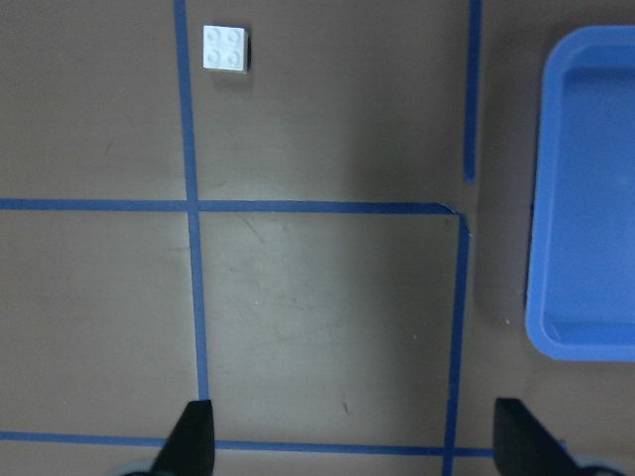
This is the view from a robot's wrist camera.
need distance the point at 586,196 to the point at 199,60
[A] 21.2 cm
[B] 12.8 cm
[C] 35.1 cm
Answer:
[C]
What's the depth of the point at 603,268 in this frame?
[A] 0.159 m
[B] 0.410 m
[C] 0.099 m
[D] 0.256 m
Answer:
[B]
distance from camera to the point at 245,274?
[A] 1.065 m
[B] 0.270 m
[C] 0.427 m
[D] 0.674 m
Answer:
[C]
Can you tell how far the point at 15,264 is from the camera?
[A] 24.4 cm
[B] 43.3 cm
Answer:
[B]
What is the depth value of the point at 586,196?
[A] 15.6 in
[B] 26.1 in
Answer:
[A]
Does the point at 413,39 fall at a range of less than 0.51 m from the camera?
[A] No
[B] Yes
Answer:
[B]
